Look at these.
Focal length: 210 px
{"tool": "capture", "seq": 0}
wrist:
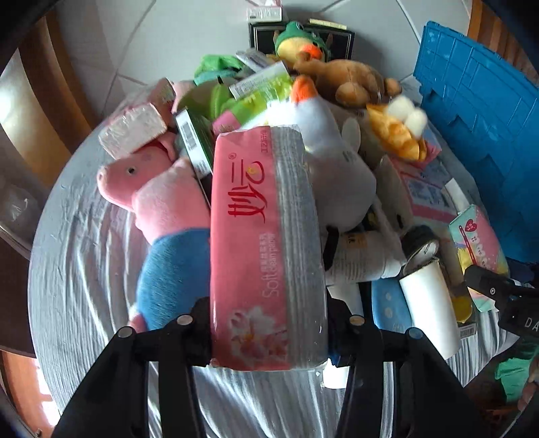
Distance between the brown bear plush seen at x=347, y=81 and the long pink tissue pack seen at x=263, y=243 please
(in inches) About 10.3 in
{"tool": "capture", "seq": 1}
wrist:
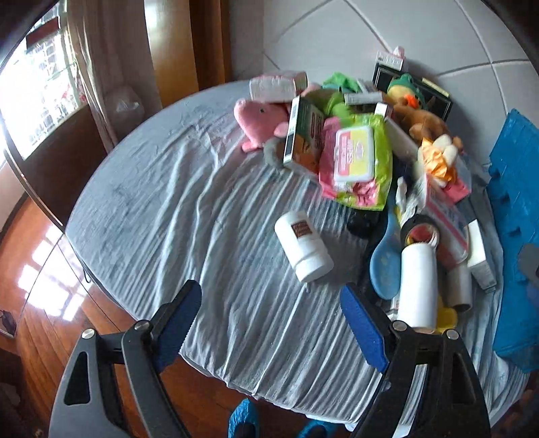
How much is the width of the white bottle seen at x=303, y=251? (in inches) About 1.7 in
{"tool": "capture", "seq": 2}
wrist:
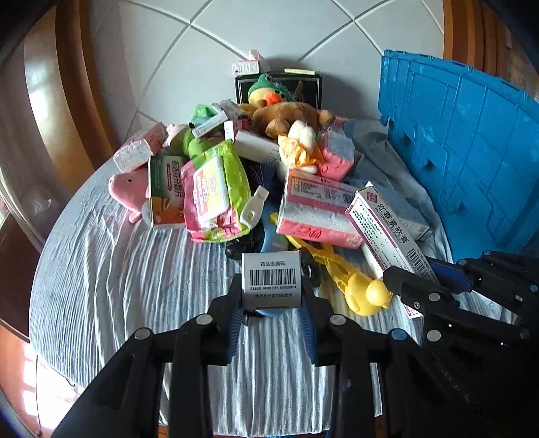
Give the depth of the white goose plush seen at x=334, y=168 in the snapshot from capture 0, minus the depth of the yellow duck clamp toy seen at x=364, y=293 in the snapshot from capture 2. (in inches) -2.7 in
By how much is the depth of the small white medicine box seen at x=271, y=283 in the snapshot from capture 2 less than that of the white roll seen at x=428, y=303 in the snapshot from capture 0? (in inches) 1.8 in
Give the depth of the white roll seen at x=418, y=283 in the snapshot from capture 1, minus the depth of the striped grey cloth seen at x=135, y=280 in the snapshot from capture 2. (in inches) -3.8 in
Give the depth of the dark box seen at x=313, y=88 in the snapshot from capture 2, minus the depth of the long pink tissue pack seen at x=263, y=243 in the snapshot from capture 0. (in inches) 17.5 in
